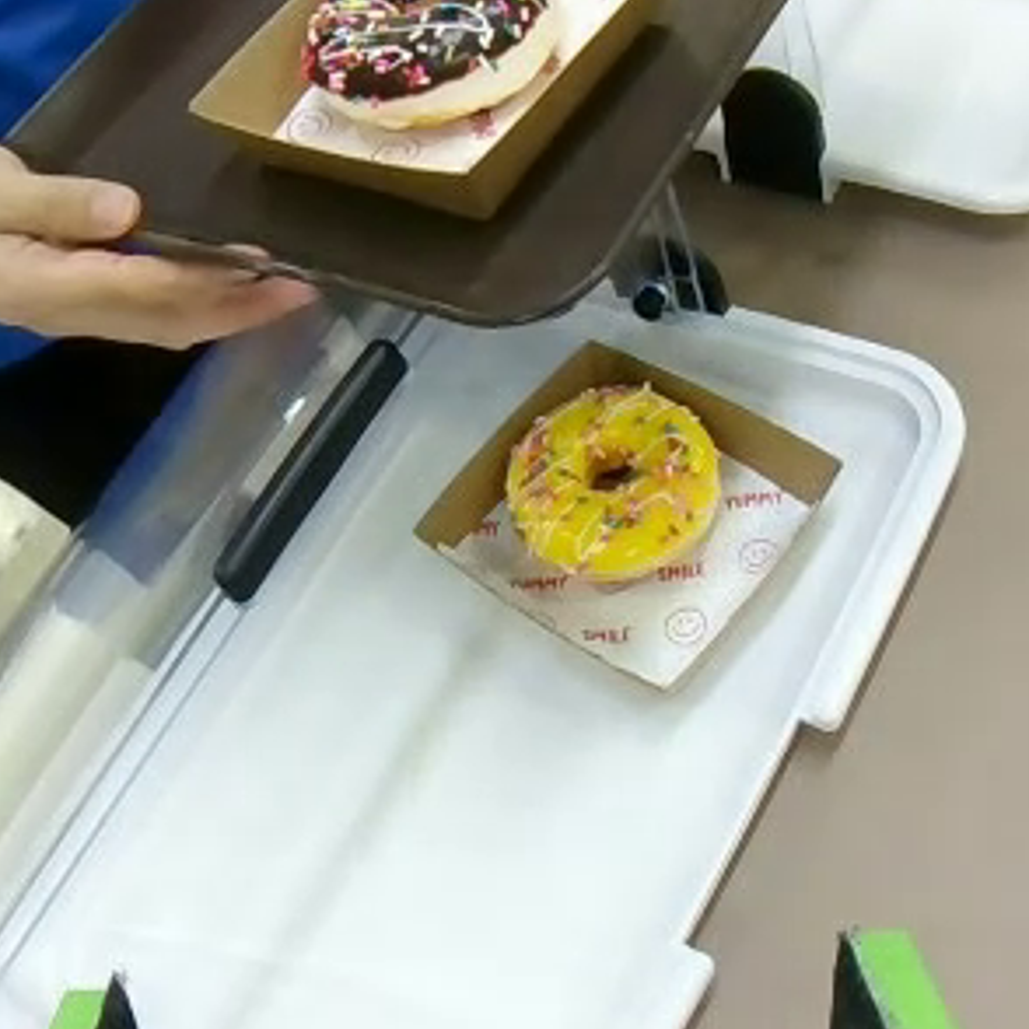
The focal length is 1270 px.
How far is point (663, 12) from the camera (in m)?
0.43
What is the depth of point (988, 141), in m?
0.60
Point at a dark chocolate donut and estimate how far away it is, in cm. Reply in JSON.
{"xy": [435, 5], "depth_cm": 40.7}
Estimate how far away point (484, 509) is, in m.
0.57
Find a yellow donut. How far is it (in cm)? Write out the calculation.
Pixel: (617, 477)
Edges: (509, 483), (715, 483)
Apparent span = 715 - 509 = 206 px
True span ≈ 9.0 cm
Depth = focal length * true span / apparent span = 1270 * 9.0 / 206 = 55.5 cm
